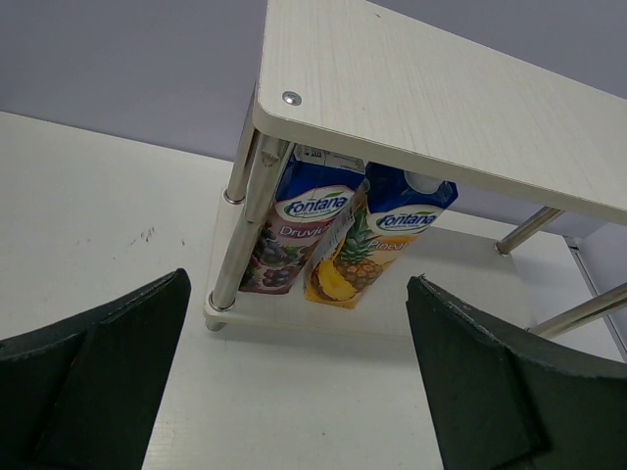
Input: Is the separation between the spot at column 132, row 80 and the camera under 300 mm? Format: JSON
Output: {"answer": false}
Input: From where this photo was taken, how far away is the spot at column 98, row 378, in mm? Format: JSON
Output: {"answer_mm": 88}
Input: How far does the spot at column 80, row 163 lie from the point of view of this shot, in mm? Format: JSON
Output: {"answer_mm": 557}
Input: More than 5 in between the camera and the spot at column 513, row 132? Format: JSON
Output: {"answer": true}
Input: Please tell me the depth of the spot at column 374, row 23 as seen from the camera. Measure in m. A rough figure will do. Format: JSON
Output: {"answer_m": 0.33}
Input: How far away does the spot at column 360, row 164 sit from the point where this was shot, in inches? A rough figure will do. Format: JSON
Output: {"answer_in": 12}
